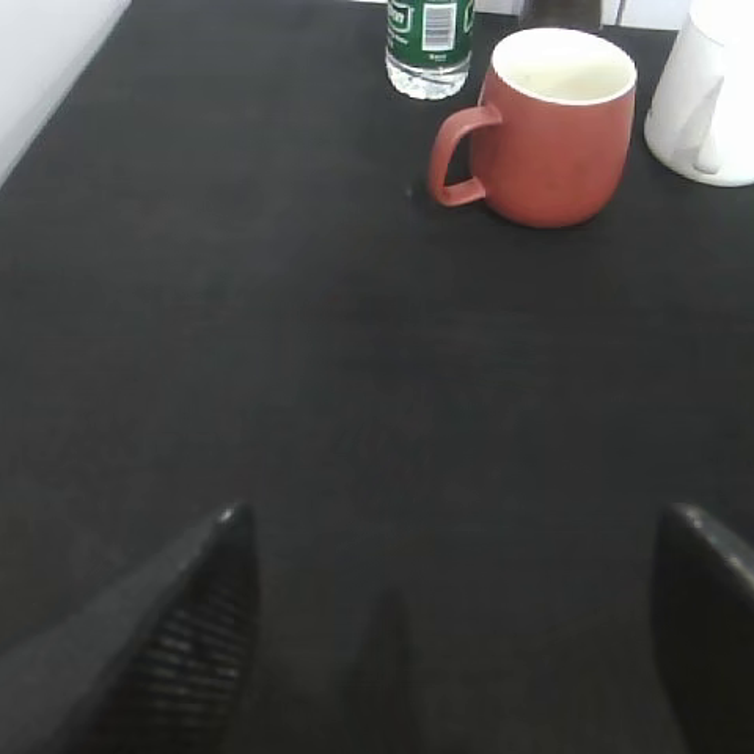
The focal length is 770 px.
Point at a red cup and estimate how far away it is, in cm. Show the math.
Pixel: (549, 124)
Edge pixels: (473, 108), (627, 146)
Size in pixels = √((627 - 473)² + (146 - 108)²) = 159 px
Real size ≈ 8.7 cm
Distance = focal length · real size / size in pixels = 770 · 8.7 / 159 = 42.1 cm
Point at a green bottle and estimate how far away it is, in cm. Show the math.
Pixel: (429, 32)
Edge pixels: (387, 49), (470, 49)
Size in pixels = 470 - 387 = 83 px
Real size ≈ 5.6 cm
Distance = focal length · real size / size in pixels = 770 · 5.6 / 83 = 52.0 cm
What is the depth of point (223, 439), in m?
0.335
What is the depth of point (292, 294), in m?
0.397
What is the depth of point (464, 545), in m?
0.308
